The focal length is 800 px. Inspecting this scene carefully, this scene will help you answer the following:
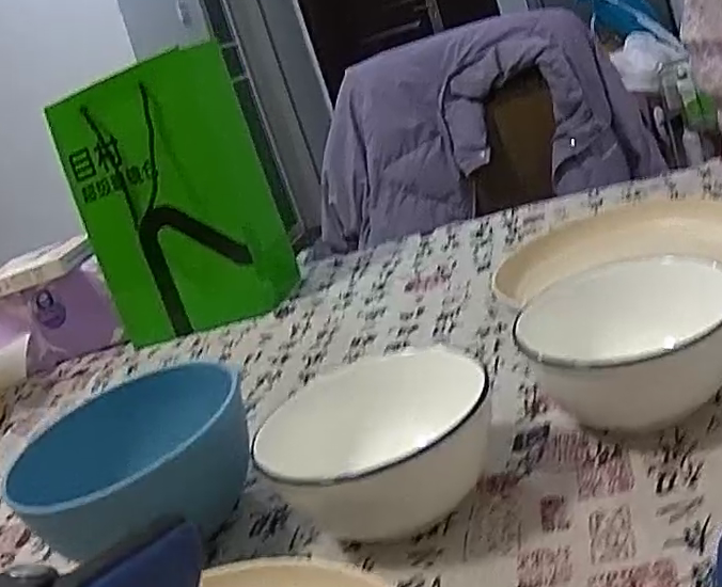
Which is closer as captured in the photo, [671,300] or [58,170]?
[671,300]

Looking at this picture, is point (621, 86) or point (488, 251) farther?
point (621, 86)

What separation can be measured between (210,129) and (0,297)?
1.070 ft

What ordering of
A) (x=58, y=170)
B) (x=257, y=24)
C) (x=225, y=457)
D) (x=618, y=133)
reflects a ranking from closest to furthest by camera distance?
(x=225, y=457) → (x=618, y=133) → (x=58, y=170) → (x=257, y=24)

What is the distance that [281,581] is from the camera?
314mm

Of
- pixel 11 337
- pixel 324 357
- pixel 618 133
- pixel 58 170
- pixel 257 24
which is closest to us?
pixel 324 357

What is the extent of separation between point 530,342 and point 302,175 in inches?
163.32

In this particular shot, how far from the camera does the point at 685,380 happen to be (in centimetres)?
33.2

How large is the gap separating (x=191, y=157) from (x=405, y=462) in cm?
49.8

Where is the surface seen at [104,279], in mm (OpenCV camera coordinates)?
(-269, -17, 804)

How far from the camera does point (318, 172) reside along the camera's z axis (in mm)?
4666

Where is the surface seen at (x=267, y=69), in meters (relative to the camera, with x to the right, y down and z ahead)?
(-0.545, -1.261, 4.368)

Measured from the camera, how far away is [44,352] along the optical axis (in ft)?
2.882

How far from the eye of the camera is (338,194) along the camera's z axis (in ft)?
4.712

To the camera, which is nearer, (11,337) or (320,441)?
(320,441)

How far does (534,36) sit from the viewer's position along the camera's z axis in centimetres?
128.0

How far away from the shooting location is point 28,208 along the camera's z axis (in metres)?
3.197

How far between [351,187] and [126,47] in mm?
1894

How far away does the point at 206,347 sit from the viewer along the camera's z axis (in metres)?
0.738

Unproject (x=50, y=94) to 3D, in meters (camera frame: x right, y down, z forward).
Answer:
(-1.276, -0.811, 3.004)

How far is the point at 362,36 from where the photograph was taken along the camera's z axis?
16.067 ft

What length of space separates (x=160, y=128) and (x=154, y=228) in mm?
100

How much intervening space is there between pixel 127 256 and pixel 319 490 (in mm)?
526
